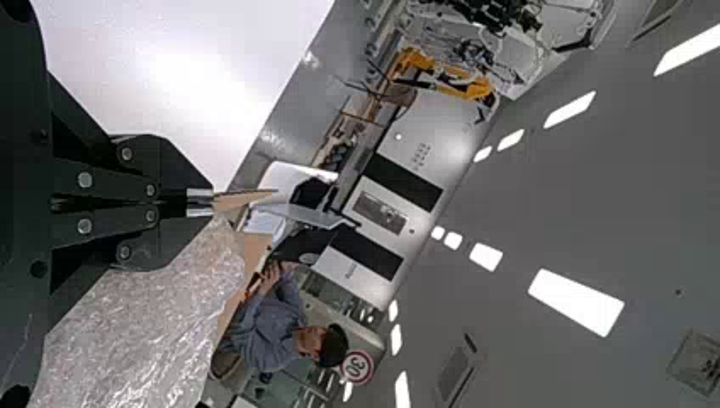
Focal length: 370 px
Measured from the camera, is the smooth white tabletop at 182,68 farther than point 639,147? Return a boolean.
false

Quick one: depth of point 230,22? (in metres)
0.405 metres

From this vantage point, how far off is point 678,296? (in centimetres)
202.3 centimetres

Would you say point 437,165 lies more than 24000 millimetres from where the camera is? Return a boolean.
false

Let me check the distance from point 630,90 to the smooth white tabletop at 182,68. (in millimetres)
4734 millimetres

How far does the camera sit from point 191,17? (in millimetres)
356 millimetres

